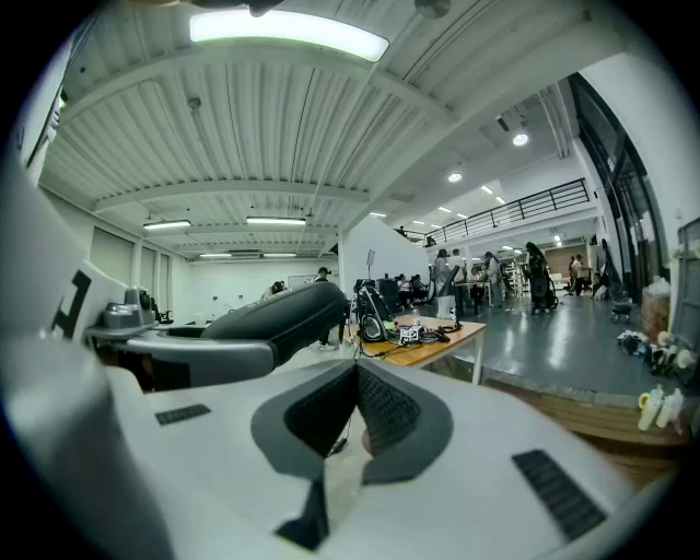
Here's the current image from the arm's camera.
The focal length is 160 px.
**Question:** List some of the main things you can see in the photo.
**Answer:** People, a table with cables and equipment, ceiling lights, a shiny floor, white bottles

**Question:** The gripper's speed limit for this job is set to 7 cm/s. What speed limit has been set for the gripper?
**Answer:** The gripper's speed limit is 7 cm/s.

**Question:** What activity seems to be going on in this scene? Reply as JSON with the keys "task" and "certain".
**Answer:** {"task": "people standing and sitting around a workshop-like space, with no clear handling task visible", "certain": false}

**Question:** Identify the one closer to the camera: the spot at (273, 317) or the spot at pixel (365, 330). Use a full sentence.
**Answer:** Of the spot at pixel (365, 330) and the spot at (273, 317), the one nearer the lens is the spot at (273, 317).

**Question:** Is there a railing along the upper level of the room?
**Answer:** Yes, a dark one.

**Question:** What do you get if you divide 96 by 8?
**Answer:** 12

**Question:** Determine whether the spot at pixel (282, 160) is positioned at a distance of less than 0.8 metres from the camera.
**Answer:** Nope.

